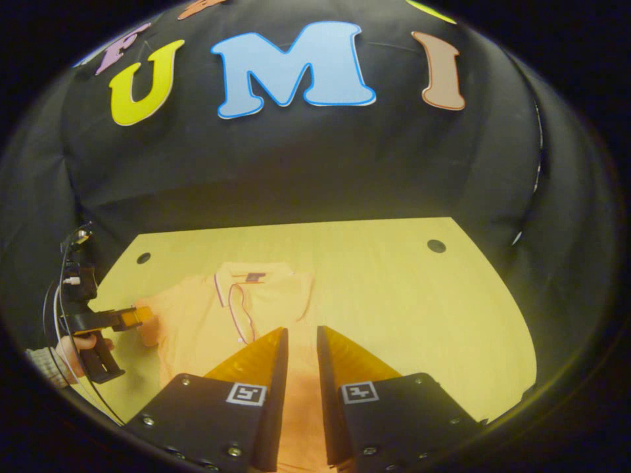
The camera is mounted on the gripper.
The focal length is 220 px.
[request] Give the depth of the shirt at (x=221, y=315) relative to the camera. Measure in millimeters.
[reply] 344
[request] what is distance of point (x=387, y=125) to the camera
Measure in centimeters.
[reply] 41.8
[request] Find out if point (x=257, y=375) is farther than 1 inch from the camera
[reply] yes
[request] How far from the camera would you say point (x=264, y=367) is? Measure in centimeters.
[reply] 8.8
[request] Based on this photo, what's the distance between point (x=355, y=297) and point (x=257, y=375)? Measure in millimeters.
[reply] 339
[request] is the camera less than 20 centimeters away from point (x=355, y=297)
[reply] no
